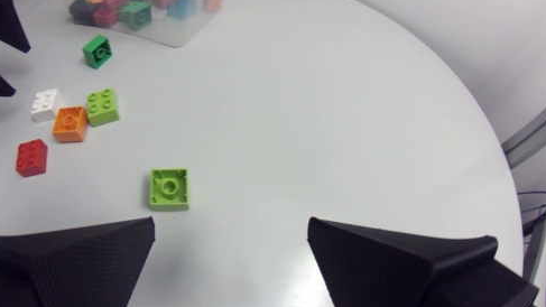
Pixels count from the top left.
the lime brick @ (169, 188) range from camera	20 centimetres
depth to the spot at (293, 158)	26 centimetres
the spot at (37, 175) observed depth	18 centimetres
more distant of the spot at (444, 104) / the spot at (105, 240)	the spot at (444, 104)
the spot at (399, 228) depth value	26 centimetres
